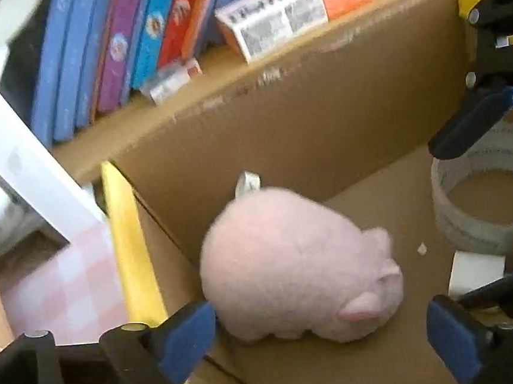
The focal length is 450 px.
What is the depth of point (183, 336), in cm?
11.4
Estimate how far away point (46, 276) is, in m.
0.34
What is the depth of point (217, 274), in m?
0.21
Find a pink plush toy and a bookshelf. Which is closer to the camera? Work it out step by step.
Pink plush toy: pixel (286, 268), depth ~ 20.7 cm
Bookshelf: pixel (120, 128), depth ~ 37.0 cm
Comparison: 20.7 < 37.0
Closer: pink plush toy
